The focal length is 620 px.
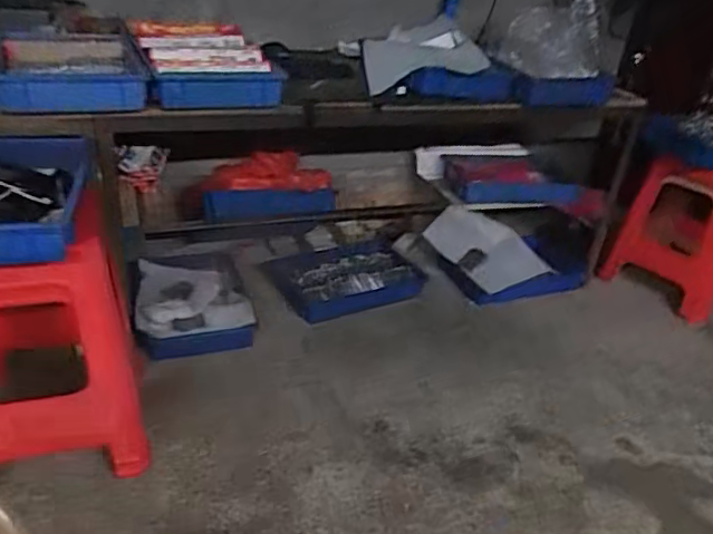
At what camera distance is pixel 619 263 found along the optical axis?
1953 millimetres

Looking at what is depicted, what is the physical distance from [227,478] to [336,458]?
8.95 inches

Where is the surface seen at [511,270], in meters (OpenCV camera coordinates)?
(0.477, 0.011, 1.936)

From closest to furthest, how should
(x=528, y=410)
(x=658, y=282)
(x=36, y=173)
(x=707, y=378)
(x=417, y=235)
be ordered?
(x=36, y=173) → (x=528, y=410) → (x=707, y=378) → (x=658, y=282) → (x=417, y=235)

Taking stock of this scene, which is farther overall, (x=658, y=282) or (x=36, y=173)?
(x=658, y=282)

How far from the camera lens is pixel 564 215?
2077 millimetres

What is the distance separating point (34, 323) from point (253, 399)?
19.95 inches

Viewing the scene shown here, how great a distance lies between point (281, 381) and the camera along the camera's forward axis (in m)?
1.43

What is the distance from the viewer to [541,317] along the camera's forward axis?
181.6 cm

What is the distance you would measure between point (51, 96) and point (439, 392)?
1.03 metres

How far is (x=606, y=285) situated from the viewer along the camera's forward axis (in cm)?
195.7

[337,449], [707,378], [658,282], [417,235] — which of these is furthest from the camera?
[417,235]

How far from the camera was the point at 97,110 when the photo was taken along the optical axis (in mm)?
1172

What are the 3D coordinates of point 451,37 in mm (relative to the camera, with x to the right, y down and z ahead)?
(241, -587, 1613)

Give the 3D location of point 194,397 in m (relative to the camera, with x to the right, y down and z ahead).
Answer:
(-0.362, 0.292, 1.378)

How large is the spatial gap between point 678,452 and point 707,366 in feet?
1.21

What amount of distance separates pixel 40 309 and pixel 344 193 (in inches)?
39.57

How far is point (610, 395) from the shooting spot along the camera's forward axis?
1.58 m

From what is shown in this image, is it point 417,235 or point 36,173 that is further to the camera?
point 417,235

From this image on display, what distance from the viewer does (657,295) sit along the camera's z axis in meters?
1.89

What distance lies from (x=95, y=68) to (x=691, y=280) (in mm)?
1673

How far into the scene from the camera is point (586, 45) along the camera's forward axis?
162.8 cm

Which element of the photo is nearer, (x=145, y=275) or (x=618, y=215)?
(x=145, y=275)
